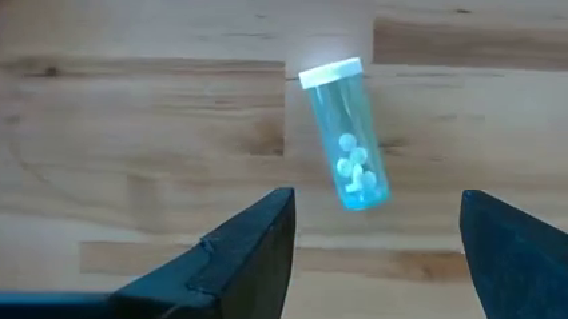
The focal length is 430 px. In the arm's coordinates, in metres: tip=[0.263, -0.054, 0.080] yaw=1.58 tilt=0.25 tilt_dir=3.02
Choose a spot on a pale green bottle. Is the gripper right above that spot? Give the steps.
Pale green bottle: pixel (346, 136)
Spot straight below the gripper: (363, 160)
Gap right in the image ≈ -0.008 m
Gap up in the image ≈ 0.010 m
Image right, in the arm's axes = (cos(yaw), sin(yaw)) = (cos(1.58), sin(1.58)) = (-0.009, 1.000)
Image up, in the arm's axes = (-sin(yaw), cos(yaw)) = (-1.000, -0.009)
Move = gap right · image right + gap up · image up = -0.008 · (-0.009, 1.000) + 0.010 · (-1.000, -0.009) = (-0.010, -0.008) m
Goal = tip + move = (0.263, -0.054) + (-0.010, -0.008) = (0.253, -0.062) m
Length of the move = √((-0.010)² + (-0.008)²) = 0.013 m
Lined up (within 0.02 m)? 0.013 < 0.02, so yes
